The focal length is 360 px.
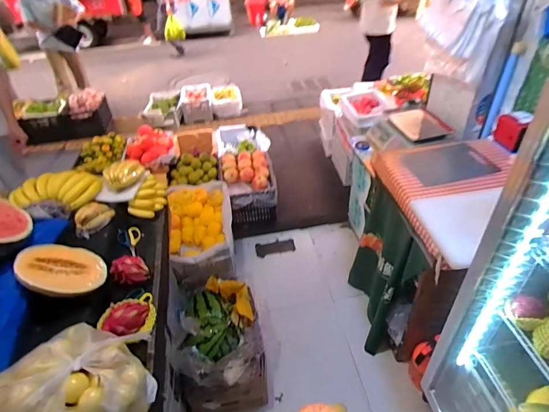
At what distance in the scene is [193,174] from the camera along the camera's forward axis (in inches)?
102.15

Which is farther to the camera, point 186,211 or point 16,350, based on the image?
point 186,211

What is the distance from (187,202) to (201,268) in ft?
1.473

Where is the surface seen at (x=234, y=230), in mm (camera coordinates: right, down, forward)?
(-267, 162, 2410)

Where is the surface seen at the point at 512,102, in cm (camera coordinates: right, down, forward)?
(109.6, -47.7, 164.4)

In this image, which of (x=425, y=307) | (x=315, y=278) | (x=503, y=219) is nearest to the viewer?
(x=503, y=219)

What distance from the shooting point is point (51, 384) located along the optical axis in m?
0.683

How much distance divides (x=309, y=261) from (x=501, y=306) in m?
1.401

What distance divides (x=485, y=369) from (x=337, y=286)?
3.227 ft

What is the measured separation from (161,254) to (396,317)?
3.541ft

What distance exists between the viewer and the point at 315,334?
192.6cm

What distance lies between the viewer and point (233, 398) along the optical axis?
1.607 m

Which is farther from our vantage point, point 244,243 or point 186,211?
point 244,243

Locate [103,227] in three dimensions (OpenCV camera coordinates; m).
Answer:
(-0.558, 0.069, 1.163)

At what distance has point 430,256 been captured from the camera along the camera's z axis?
121.1 centimetres

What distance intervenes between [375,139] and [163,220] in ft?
4.325

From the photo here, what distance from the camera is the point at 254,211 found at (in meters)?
2.427

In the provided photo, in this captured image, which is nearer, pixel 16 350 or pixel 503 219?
pixel 16 350

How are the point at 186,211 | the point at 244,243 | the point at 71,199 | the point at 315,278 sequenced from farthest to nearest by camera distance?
the point at 244,243
the point at 315,278
the point at 186,211
the point at 71,199

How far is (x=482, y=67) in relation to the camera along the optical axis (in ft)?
5.227

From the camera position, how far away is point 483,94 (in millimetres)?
1713

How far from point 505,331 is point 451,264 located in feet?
0.813

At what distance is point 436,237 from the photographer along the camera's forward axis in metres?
1.167
